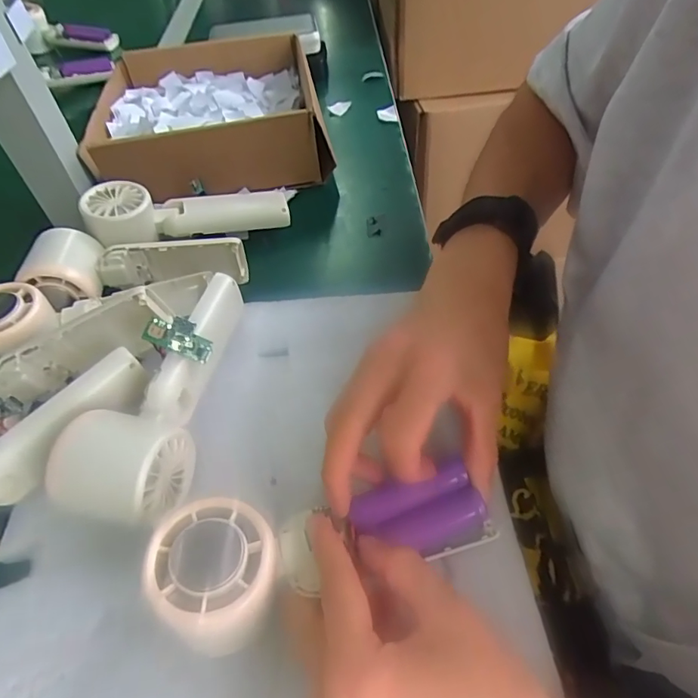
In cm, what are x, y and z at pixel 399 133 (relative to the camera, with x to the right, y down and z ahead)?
(5.5, -23.6, 54.1)

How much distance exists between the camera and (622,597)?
0.274 meters

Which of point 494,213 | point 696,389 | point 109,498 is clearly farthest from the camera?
point 494,213

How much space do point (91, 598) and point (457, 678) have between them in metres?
0.188

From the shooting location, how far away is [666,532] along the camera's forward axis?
237 millimetres

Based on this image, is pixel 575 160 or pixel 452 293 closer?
pixel 452 293

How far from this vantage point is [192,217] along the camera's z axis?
0.414 meters

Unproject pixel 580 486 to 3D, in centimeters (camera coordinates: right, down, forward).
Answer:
(13.7, 8.1, 29.3)

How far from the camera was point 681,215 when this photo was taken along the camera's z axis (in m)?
0.215

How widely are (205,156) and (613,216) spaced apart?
0.335 meters

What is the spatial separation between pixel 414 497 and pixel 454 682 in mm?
92

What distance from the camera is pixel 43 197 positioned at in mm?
426

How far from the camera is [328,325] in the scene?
36.5 cm

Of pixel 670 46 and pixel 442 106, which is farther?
pixel 442 106

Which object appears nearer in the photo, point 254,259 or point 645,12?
point 645,12

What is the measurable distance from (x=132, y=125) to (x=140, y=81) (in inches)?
4.87

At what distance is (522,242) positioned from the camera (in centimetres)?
30.6

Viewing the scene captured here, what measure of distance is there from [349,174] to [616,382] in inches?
13.03

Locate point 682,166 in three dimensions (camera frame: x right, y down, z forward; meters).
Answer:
(0.143, -0.078, 0.213)

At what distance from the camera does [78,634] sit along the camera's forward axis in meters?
0.244

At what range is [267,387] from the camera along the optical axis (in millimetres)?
331

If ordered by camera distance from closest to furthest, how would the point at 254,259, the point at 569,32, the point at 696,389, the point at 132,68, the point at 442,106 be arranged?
the point at 696,389 < the point at 569,32 < the point at 254,259 < the point at 132,68 < the point at 442,106

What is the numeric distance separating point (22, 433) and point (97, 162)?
0.267m
